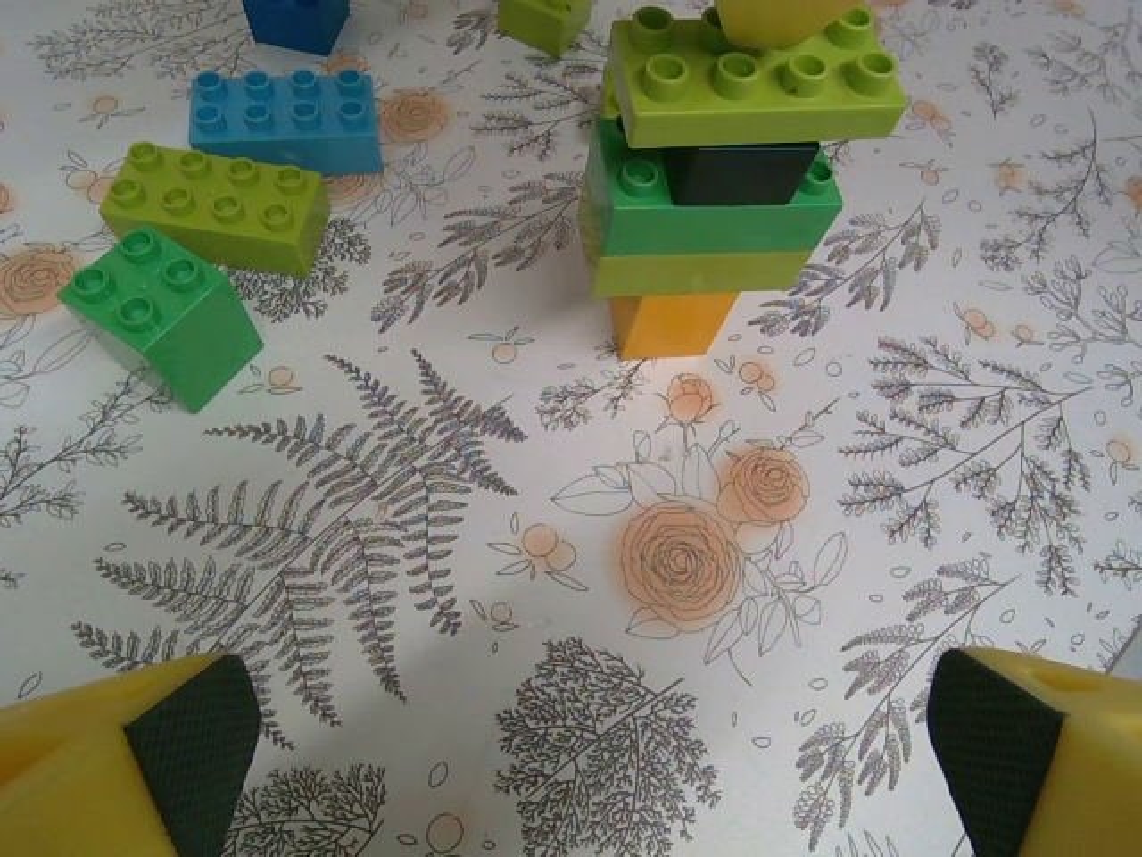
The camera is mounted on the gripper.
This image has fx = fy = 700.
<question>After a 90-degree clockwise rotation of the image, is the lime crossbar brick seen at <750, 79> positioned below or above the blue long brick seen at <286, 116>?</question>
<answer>Below.</answer>
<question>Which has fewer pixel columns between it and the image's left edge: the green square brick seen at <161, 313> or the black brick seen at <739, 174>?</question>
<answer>The green square brick.</answer>
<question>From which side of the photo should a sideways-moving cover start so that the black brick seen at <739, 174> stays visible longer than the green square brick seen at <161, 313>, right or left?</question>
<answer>Left.</answer>
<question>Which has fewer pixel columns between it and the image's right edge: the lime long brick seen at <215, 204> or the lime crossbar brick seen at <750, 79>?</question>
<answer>The lime crossbar brick.</answer>
